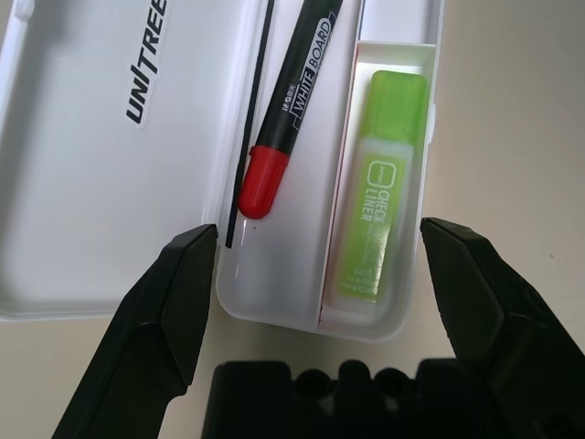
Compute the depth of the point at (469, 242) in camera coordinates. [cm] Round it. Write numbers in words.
Ten centimetres.
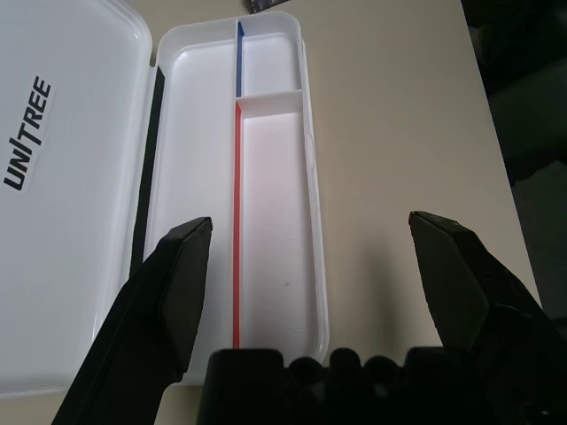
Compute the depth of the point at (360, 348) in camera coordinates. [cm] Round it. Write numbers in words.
Fifteen centimetres.
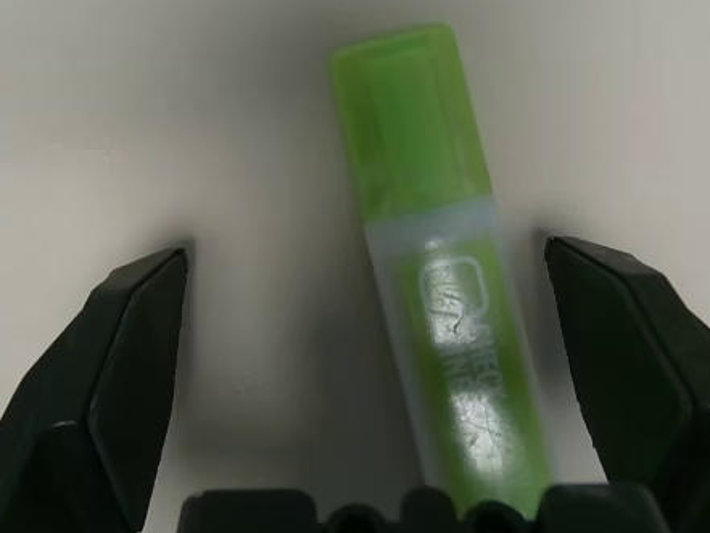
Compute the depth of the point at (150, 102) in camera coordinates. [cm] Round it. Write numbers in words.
Thirteen centimetres.
